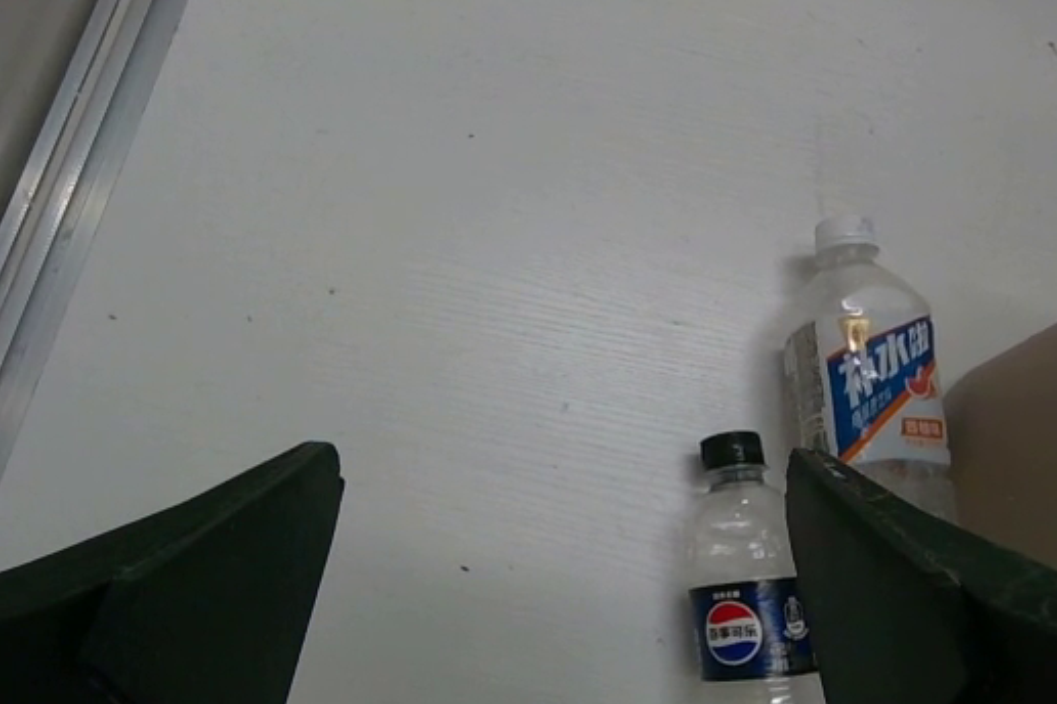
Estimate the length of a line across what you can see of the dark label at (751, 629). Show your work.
Physical size ≈ 4.0 cm
Edge pixels: (746, 581), (758, 679)
Size in the image = sqrt((758 - 746)^2 + (679 - 581)^2) = 99 px
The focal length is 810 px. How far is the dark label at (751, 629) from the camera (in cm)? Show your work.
Distance = focal length * physical size / size in the image = 810 * 4.0 / 99 = 32.7 cm
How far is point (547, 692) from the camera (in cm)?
38.1
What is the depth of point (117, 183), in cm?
41.9
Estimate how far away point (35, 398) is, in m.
0.391
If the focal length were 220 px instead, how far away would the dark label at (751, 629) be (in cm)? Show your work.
Distance = focal length * physical size / size in the image = 220 * 4.0 / 99 = 8.9 cm
